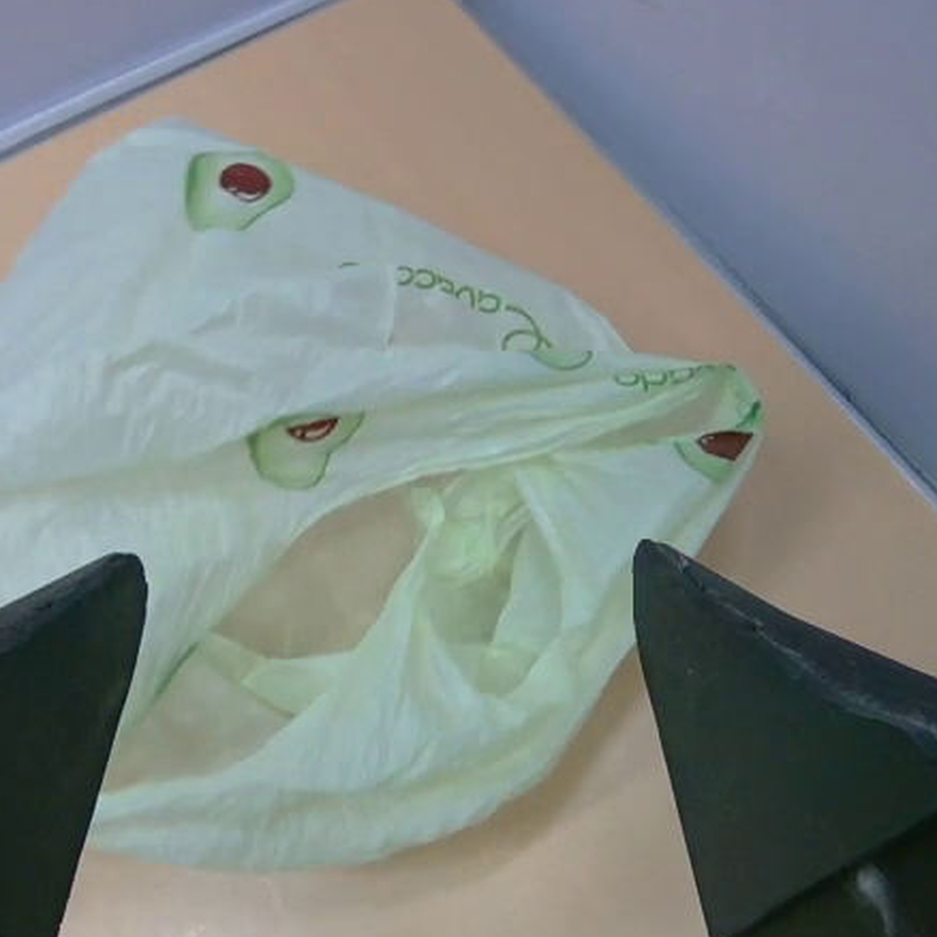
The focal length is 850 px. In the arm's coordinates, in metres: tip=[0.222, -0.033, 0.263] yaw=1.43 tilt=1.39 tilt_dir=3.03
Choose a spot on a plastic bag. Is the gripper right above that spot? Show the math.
Plastic bag: pixel (383, 463)
Where the gripper would land: (469, 732)
Gap right in the picture: about -0.027 m
Gap up in the picture: about 0.095 m
Picture right, in the arm's axes = (cos(yaw), sin(yaw)) = (cos(1.43), sin(1.43)) = (0.140, 0.990)
Picture up, in the arm's axes = (-sin(yaw), cos(yaw)) = (-0.990, 0.140)
Move = gap right * picture right + gap up * picture up = -0.027 * (0.140, 0.990) + 0.095 * (-0.990, 0.140) = (-0.098, -0.013) m
Target = tip + move = (0.222, -0.033) + (-0.098, -0.013) = (0.124, -0.046) m
Distance to move = sqrt((-0.098)^2 + (-0.013)^2) = 0.099 m
Lined up (within 0.02 m)? 0.099 >= 0.02, so no
